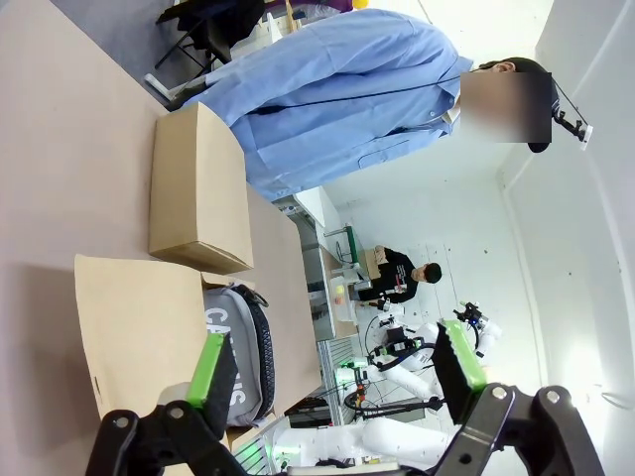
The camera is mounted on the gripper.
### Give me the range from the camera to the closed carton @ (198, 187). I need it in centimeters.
47.9 cm.

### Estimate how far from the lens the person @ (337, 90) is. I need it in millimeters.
772 mm.

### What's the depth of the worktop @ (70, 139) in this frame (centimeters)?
35.1 cm.

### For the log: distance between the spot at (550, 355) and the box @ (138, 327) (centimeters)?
359.5 cm.

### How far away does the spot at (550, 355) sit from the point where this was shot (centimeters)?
281.1 cm.

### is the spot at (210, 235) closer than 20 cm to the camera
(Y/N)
N.

